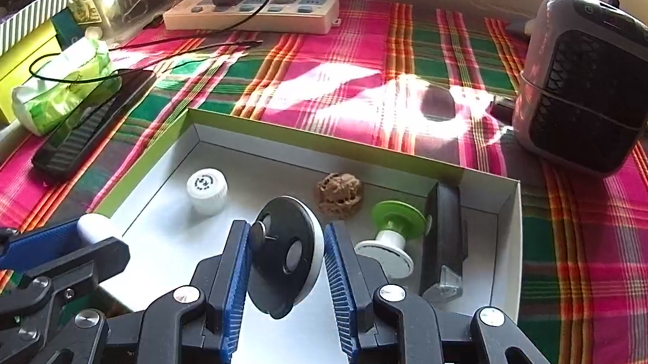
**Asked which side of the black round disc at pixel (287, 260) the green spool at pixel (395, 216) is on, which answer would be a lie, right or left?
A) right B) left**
B

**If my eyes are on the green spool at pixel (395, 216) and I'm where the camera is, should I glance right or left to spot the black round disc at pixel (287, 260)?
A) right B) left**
B

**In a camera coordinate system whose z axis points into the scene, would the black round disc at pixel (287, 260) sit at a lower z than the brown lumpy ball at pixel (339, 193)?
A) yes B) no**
A

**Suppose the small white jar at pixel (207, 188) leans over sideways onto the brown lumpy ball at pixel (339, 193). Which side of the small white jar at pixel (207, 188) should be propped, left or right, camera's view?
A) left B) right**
B

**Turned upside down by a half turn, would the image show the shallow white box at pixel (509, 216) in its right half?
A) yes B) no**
B

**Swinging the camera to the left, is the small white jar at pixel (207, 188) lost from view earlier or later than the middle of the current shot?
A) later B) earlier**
A

